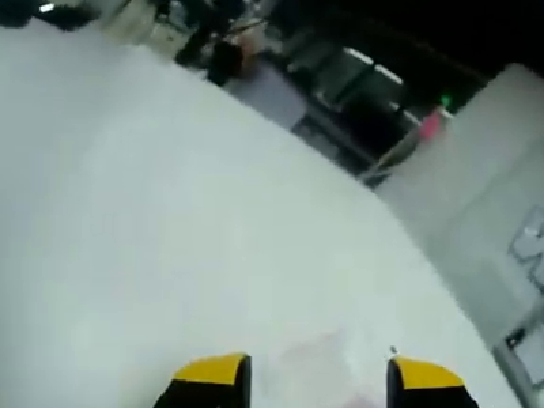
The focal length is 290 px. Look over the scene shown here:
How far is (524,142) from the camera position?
180.6 cm

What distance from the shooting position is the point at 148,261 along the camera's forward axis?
0.149 metres

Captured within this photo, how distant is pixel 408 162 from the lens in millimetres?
2567

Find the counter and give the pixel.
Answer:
(61, 229)

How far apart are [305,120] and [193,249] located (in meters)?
1.997

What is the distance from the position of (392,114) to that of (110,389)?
348.2 centimetres

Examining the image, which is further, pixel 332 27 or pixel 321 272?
pixel 332 27

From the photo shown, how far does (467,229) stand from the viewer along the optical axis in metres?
2.194

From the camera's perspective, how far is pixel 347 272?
0.316 meters

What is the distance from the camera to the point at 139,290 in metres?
0.131

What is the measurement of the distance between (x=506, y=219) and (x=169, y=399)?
2845mm

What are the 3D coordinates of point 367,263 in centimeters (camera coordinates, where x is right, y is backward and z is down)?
(13.5, -38.7, 8.4)

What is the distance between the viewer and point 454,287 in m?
2.121

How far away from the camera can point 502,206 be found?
2.009 m

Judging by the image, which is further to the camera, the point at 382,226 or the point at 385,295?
the point at 382,226

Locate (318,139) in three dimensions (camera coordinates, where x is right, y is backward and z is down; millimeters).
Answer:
(360, -2209, -511)

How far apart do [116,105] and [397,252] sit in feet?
1.868
